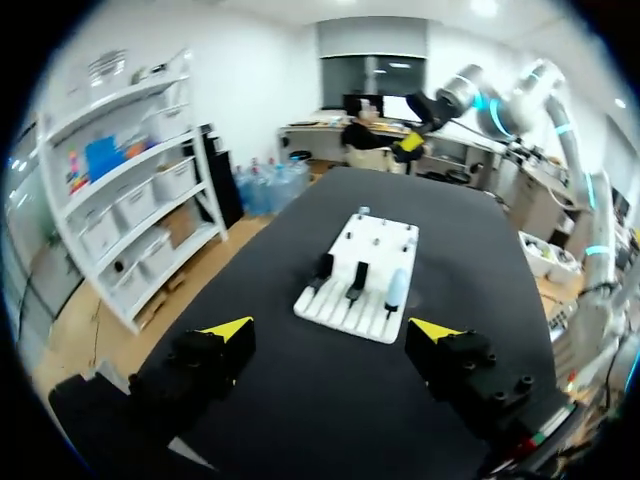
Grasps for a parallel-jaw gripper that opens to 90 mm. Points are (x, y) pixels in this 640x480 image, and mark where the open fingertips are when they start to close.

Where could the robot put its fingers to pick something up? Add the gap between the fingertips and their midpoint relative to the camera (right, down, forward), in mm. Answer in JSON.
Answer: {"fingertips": [[344, 286], [369, 293]], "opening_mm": 40, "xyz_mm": [42, 71, 322]}

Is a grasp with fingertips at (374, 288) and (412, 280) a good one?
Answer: Yes

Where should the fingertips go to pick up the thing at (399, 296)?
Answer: [[380, 292], [408, 298]]

